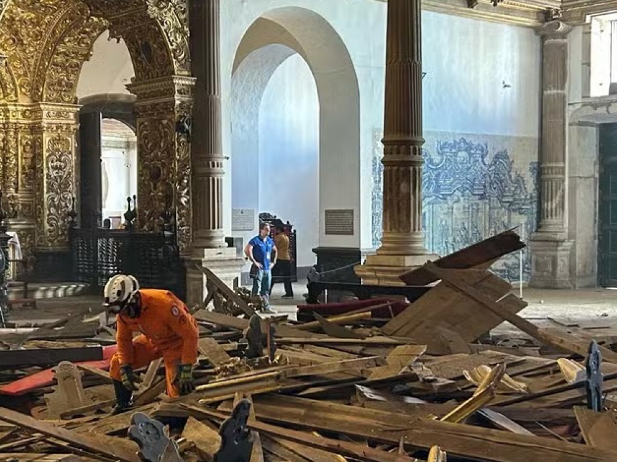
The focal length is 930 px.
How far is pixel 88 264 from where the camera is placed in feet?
54.3

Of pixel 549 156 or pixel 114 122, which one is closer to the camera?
pixel 549 156

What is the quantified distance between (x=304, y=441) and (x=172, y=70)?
8.66 meters

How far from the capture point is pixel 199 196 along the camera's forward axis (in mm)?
13297

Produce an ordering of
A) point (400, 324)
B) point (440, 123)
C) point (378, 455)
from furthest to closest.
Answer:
1. point (440, 123)
2. point (400, 324)
3. point (378, 455)

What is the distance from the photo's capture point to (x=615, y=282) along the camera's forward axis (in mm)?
19777

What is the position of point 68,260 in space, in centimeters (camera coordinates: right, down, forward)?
(-440, 55, 1686)

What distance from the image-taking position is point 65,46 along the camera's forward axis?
16.0m

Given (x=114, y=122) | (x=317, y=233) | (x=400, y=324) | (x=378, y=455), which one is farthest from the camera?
(x=114, y=122)

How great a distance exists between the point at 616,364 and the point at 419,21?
5.53m

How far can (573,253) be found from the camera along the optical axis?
19.8 m

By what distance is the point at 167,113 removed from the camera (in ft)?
43.2

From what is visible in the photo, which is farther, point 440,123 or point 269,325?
point 440,123

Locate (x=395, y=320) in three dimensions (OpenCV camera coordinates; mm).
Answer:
(782, 810, 8476)

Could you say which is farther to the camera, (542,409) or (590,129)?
(590,129)

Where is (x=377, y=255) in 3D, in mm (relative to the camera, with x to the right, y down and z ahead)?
(828, 301, 11296)

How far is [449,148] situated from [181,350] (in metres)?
12.9

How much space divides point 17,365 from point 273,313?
20.7 feet

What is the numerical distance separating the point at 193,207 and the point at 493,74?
8.35m

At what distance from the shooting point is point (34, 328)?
989cm

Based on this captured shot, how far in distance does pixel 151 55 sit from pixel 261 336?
23.8 feet

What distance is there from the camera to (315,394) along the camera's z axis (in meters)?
6.07

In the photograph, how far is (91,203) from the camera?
18243mm
